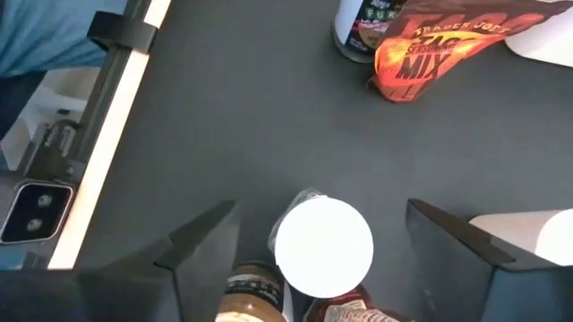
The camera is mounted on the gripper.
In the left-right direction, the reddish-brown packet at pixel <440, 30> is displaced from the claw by 7.4 cm right.
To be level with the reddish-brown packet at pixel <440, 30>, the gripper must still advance 7.8 cm.
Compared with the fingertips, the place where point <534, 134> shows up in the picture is higher.
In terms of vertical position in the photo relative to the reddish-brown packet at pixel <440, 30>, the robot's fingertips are further down.
